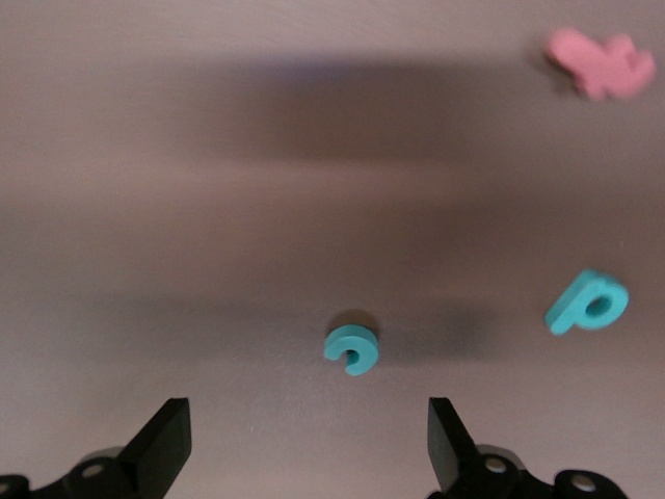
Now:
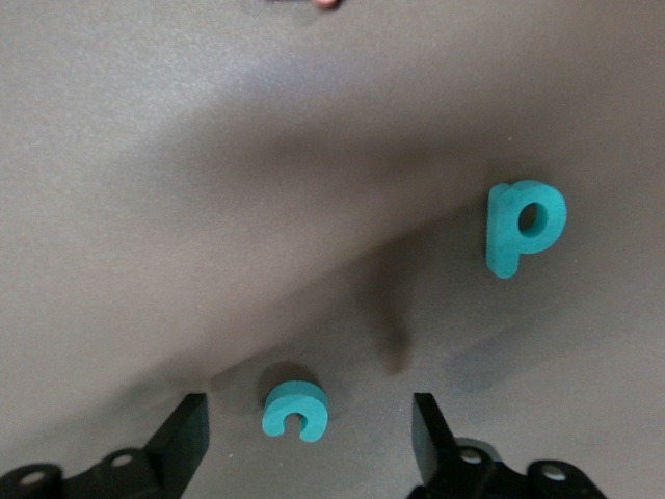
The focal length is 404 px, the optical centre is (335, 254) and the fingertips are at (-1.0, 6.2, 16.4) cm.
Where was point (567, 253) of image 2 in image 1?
[610, 336]
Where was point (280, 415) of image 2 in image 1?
[340, 347]
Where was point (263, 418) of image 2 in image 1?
[327, 343]
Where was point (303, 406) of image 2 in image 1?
[362, 348]
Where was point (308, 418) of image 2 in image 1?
[359, 357]
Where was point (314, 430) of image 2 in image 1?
[359, 367]
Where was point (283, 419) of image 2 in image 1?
[342, 351]
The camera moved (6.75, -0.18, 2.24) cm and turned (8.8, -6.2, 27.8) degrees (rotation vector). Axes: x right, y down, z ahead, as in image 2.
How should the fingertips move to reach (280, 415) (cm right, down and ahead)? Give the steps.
In image 1: (340, 347)
Lens distortion: small
Without the rotation = (340, 347) rotated by (-8.8, 6.2, -27.8) degrees = (445, 390)
Shift in x = 445 - 280 = 165 px
Pixels from centre = 445 - 335 = 110 px
Depth = (focal length × move right - pixels from centre × move ahead) / shift = (404 × 6.75 - 110 × 2.24) / 165 = (2727 - 246.4) / 165 = 2480.6 / 165 = 15.0 cm
Right of the camera = (x - centre x) × depth / focal length = (280 - 335) × 15.0 / 404 = -2.0 cm
Down from the camera = (y - centre y) × depth / focal length = (415 - 254) × 15.0 / 404 = 6.0 cm
Offset = (right, down, depth) - fingertips = (-2.0, 6.0, 15.0) - (-1.0, 6.2, 16.4) = (-1.0, -0.2, -1.4) cm
If I closed now, would that point be between the fingertips? yes
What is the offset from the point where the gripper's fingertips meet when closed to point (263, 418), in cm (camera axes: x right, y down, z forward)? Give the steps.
In image 1: (327, 343)
Lens distortion: small
Without the rotation = (327, 343) rotated by (-8.8, 6.2, -27.8) degrees = (430, 392)
Shift in x = 430 - 263 = 167 px
Pixels from centre = 430 - 335 = 95 px
Depth = (focal length × move right - pixels from centre × move ahead) / shift = (404 × 6.75 - 95 × 2.24) / 167 = (2727 - 212.8) / 167 = 2514.2 / 167 = 15.1 cm
Right of the camera = (x - centre x) × depth / focal length = (263 - 335) × 15.1 / 404 = -2.7 cm
Down from the camera = (y - centre y) × depth / focal length = (418 - 254) × 15.1 / 404 = 6.1 cm
Offset = (right, down, depth) - fingertips = (-2.7, 6.1, 15.1) - (-1.0, 6.2, 16.4) = (-1.7, -0.1, -1.3) cm
If I closed now, would that point be between the fingertips? yes
